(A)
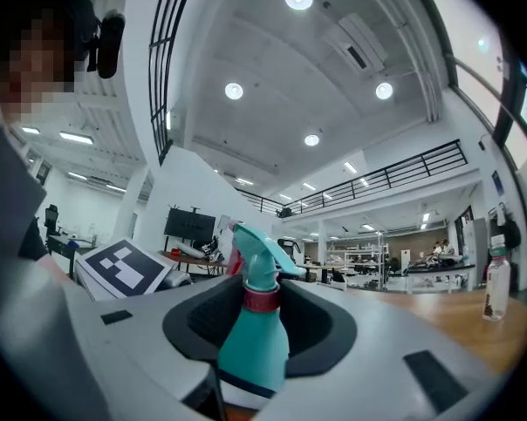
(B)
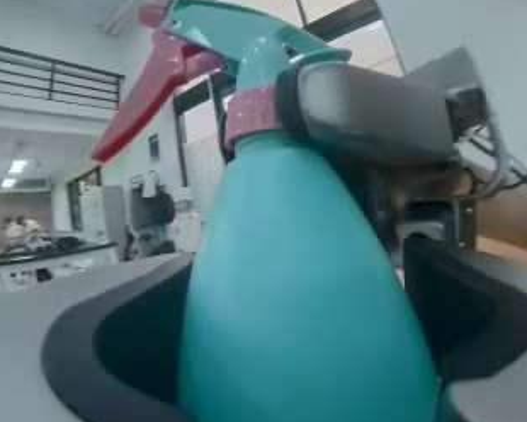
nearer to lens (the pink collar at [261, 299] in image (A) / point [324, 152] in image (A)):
pink collar at [261, 299] in image (A)
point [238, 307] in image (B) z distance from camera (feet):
0.3
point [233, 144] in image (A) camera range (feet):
14.9
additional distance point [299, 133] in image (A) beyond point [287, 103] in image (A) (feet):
2.5
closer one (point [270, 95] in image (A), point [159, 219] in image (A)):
point [159, 219] in image (A)
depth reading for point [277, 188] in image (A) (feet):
20.7
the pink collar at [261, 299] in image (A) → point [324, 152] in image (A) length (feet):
17.5
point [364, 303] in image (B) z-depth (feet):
0.3
